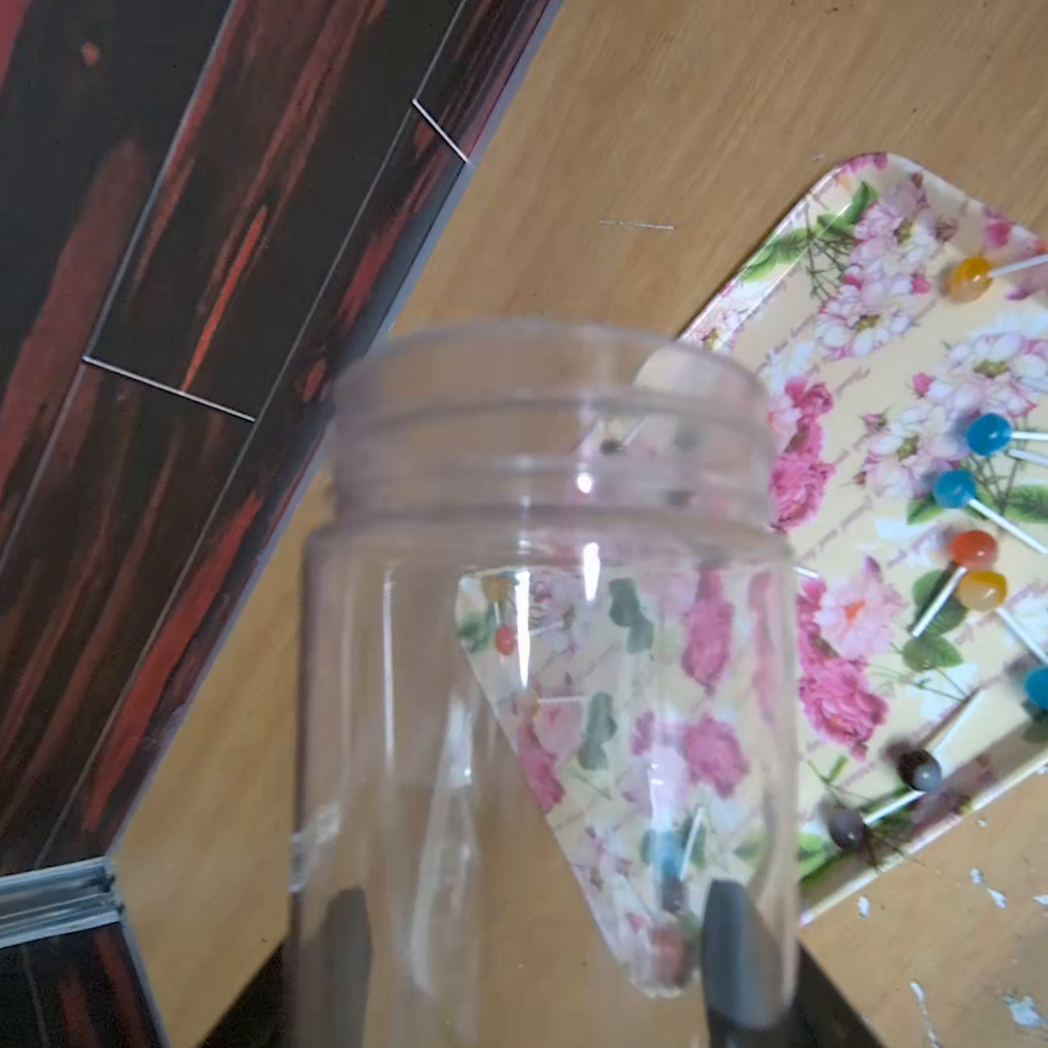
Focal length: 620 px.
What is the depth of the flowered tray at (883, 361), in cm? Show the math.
Real span: about 21.7 cm
Opposite edges: (720, 293), (1039, 766)
Span in the image = sqrt((1039 - 720)^2 + (766 - 293)^2) = 571 px
Depth = focal length * real span / span in the image = 620 * 21.7 / 571 = 23.6 cm
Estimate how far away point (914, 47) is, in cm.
26.9
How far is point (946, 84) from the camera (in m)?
0.261
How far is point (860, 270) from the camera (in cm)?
26.5
